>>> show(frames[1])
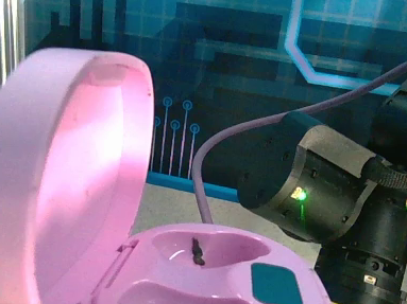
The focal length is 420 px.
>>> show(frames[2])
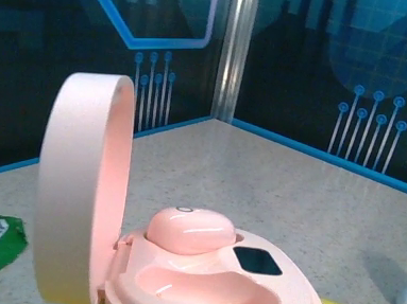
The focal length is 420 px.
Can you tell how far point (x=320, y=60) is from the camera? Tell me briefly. Depth: 31.6 inches.
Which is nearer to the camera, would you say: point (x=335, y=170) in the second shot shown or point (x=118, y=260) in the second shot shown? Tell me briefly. Going with point (x=118, y=260) in the second shot shown.
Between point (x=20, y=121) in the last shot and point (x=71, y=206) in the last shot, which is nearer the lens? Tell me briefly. Point (x=71, y=206) in the last shot is in front.
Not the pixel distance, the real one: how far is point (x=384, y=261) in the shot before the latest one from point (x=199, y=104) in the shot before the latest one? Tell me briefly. Roughly 19.9 inches in a straight line.
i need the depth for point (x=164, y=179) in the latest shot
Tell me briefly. It's 22.6 inches away.
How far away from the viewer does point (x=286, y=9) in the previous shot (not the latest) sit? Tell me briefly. The depth is 25.5 inches.
